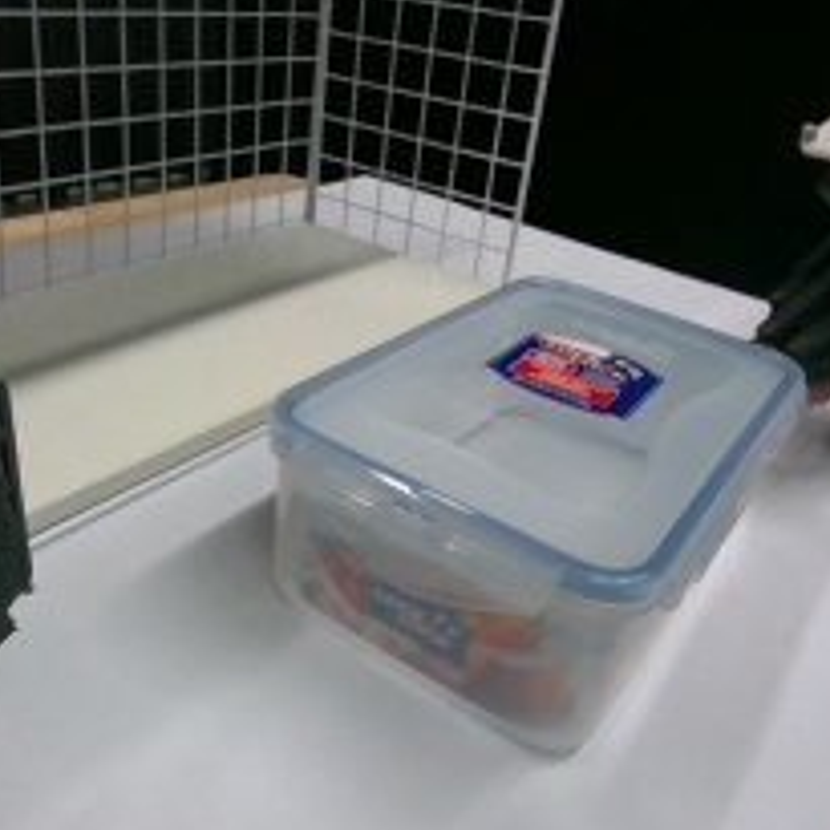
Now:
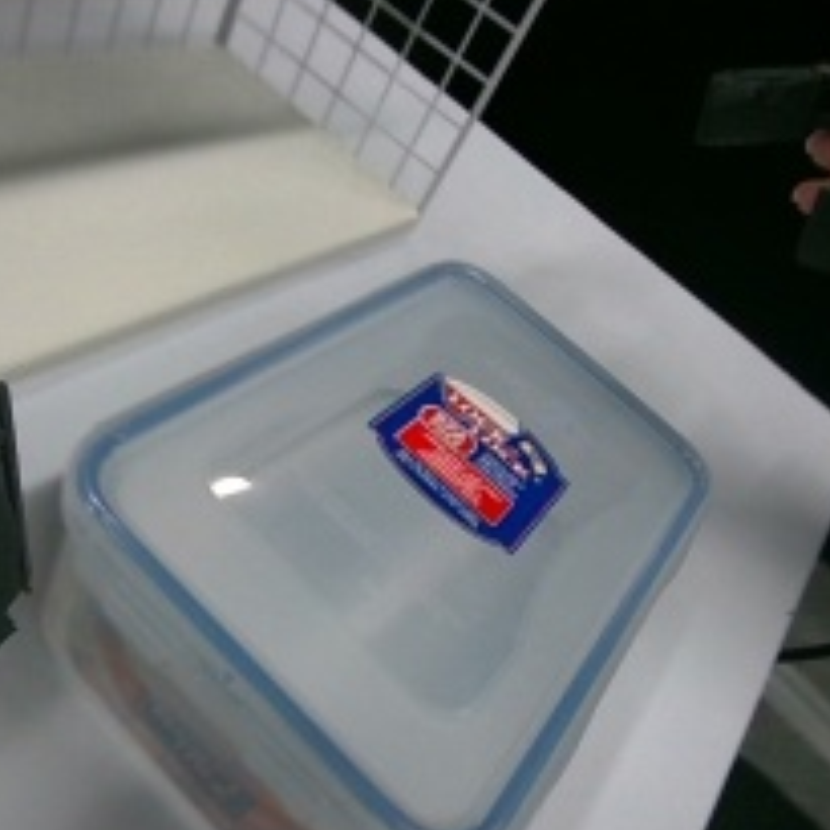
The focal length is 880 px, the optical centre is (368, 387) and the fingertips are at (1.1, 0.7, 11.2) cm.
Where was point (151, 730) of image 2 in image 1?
[377, 618]
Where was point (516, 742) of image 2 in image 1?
[663, 520]
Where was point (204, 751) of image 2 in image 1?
[421, 603]
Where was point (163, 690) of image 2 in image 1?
[376, 556]
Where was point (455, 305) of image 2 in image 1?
[537, 299]
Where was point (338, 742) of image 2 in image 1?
[511, 527]
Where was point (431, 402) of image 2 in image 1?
[532, 348]
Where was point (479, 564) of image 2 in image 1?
[602, 429]
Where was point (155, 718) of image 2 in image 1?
[379, 602]
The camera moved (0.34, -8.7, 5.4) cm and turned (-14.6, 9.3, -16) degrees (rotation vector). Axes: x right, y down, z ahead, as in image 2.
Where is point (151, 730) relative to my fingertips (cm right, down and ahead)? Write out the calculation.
Same point in image 1: (377, 618)
Lens distortion: small
Corrected for the turn = (377, 618) rotated by (14.6, -9.3, 16) degrees = (204, 367)
Shift in y = 367 - 730 = -363 px
Pixels from centre = 367 - 387 = -20 px
Depth = (focal length × move down - pixels from centre × move ahead) / shift = (880 × (-8.7) - (-20) × 5.4) / (-363) = (-7656 - (-108)) / (-363) = -7548 / (-363) = 20.8 cm
Right of the camera = (x - centre x) × depth / focal length = (151 - 368) × 20.8 / 880 = -5.1 cm
Down from the camera = (y - centre y) × depth / focal length = (730 - 387) × 20.8 / 880 = 8.1 cm
From the fingertips = (right, down, depth) - fingertips = (-5.1, 8.1, 20.8) - (1.1, 0.7, 11.2) = (-6.2, 7.4, 9.6) cm
Between the fingers? no
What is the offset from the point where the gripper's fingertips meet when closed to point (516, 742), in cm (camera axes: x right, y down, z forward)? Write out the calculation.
Same point in image 1: (663, 520)
Lens distortion: small
Corrected for the turn = (663, 520) rotated by (14.6, -9.3, 16) degrees = (494, 349)
Shift in y = 349 - 742 = -393 px
Pixels from centre = 349 - 387 = -38 px
Depth = (focal length × move down - pixels from centre × move ahead) / shift = (880 × (-8.7) - (-38) × 5.4) / (-393) = (-7656 - (-205.2)) / (-393) = -7450.8 / (-393) = 19.0 cm
Right of the camera = (x - centre x) × depth / focal length = (516 - 368) × 19.0 / 880 = 3.2 cm
Down from the camera = (y - centre y) × depth / focal length = (742 - 387) × 19.0 / 880 = 7.7 cm
From the fingertips = (right, down, depth) - fingertips = (3.2, 7.7, 19.0) - (1.1, 0.7, 11.2) = (2.1, 7.0, 7.8) cm
Between the fingers? no
